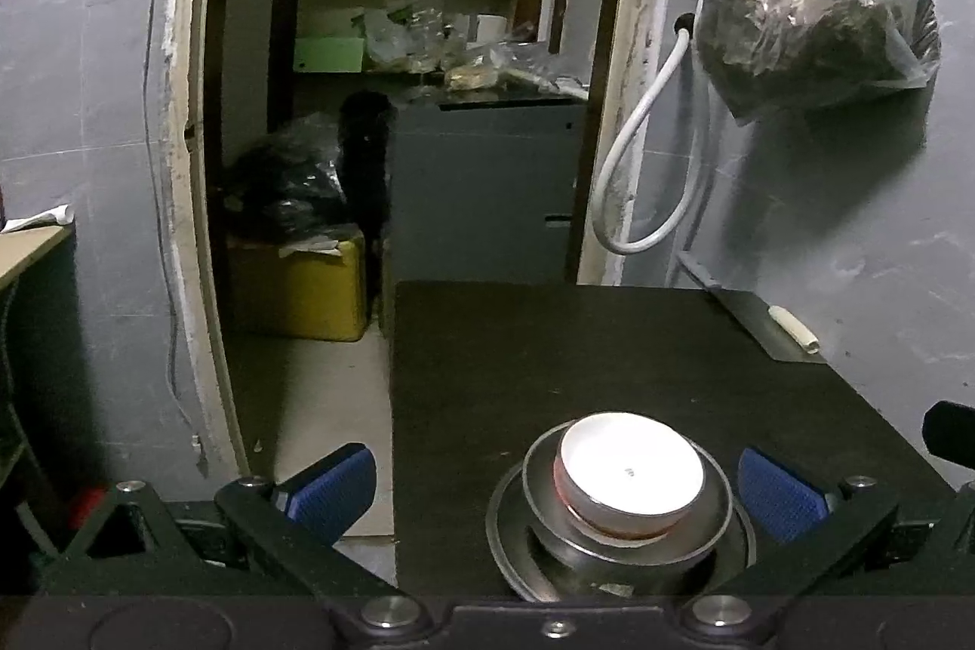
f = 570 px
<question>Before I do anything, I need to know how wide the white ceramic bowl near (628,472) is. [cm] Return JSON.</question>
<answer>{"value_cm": 8.2}</answer>
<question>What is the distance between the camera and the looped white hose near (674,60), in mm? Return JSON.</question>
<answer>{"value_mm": 773}</answer>
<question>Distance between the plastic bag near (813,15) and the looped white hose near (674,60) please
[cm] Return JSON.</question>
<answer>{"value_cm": 35.9}</answer>
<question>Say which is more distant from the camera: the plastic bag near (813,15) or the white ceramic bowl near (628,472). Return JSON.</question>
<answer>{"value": "plastic bag"}</answer>
